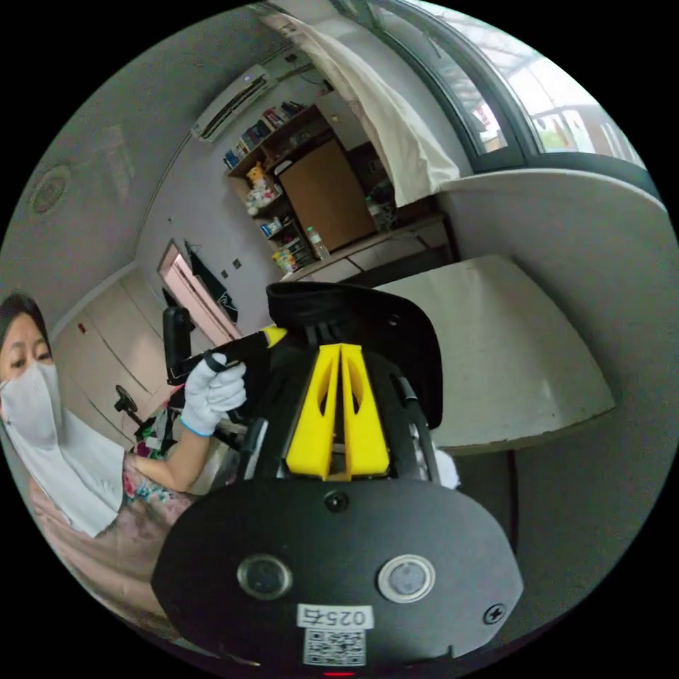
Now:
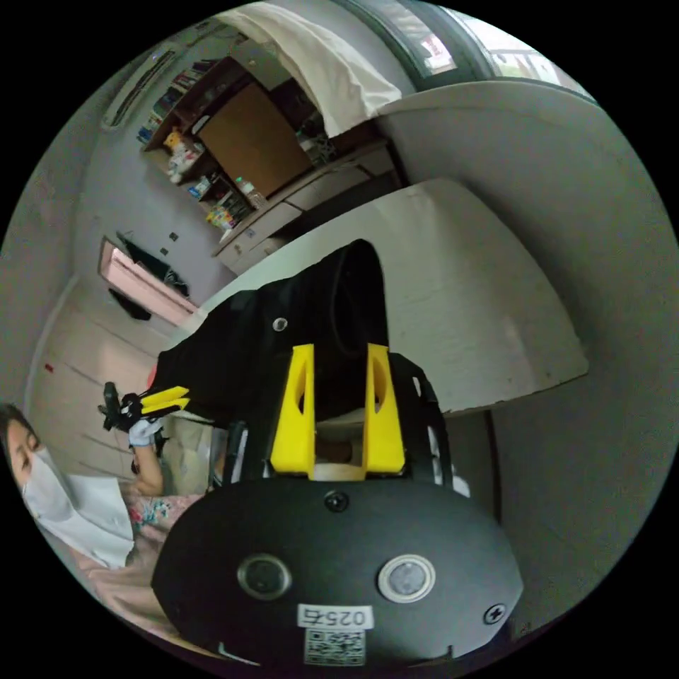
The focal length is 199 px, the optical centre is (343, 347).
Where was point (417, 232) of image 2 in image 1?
[470, 303]
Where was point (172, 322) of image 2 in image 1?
[213, 341]
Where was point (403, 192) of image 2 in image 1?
[455, 266]
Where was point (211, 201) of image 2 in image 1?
[279, 242]
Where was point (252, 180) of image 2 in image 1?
[320, 232]
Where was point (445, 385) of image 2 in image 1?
[487, 422]
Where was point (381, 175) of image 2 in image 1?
[436, 247]
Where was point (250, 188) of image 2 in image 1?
[317, 239]
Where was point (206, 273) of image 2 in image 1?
[258, 307]
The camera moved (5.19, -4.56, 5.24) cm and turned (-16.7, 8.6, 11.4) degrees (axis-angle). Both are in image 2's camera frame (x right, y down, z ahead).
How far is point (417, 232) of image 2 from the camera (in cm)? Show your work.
In image 1: (470, 303)
Lens distortion: too large to triangulate
Depth ≈ 30.5 cm
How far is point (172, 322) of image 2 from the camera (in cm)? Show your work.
In image 1: (213, 341)
Lens distortion: too large to triangulate
Depth ≈ 305.8 cm
